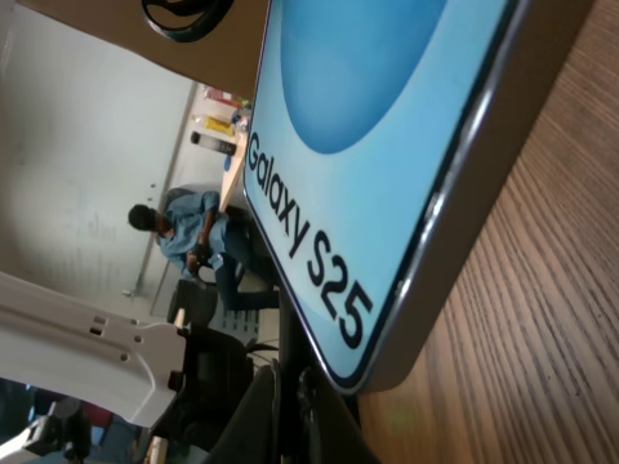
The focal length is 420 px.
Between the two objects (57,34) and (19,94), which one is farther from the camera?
(19,94)

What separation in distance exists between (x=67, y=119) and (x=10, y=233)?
103.5 centimetres

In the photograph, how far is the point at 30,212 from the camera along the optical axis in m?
2.725

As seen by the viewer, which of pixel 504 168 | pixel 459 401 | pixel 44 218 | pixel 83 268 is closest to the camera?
pixel 504 168

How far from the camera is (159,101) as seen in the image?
7.688 feet

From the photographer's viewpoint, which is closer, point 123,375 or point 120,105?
point 123,375

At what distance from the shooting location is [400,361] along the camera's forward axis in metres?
0.050

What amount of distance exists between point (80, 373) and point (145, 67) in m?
2.316

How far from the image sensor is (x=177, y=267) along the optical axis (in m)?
2.809

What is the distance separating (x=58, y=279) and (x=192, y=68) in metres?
2.952

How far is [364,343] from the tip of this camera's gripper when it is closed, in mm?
51

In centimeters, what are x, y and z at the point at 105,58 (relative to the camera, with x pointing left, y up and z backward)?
(110.3, 93.7, -220.2)

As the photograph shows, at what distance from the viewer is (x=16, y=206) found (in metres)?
2.692

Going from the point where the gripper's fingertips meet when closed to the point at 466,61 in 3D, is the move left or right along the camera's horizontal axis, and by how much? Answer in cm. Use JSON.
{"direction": "right", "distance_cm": 1.7}

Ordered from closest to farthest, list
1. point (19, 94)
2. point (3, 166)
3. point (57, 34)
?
point (57, 34) → point (19, 94) → point (3, 166)

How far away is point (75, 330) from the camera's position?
0.917 feet

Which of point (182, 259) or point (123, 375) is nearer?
point (123, 375)

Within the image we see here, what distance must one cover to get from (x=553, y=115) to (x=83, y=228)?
10.110 ft

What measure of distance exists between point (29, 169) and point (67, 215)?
1.235 ft

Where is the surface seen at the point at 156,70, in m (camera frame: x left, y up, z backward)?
(0.836, 0.886, -2.246)

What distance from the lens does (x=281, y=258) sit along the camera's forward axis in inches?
2.98

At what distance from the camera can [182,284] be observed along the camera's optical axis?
2874 millimetres

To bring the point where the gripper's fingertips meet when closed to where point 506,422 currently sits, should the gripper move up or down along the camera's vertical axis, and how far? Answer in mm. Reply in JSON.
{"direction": "down", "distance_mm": 71}

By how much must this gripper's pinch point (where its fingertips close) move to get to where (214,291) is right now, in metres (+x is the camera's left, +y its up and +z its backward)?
(0.633, -0.367, -2.695)

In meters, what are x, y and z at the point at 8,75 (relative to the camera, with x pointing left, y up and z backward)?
(1.668, 0.869, -2.234)

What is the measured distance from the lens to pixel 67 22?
67.5 centimetres

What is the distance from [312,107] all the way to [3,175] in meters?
3.189
